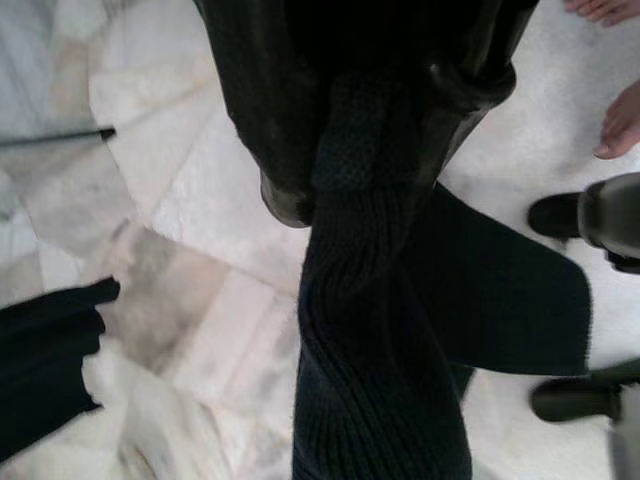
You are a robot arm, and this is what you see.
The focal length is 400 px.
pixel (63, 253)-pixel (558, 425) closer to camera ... pixel (558, 425)
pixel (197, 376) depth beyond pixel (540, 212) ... 24.3 cm
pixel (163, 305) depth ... 85.2 cm
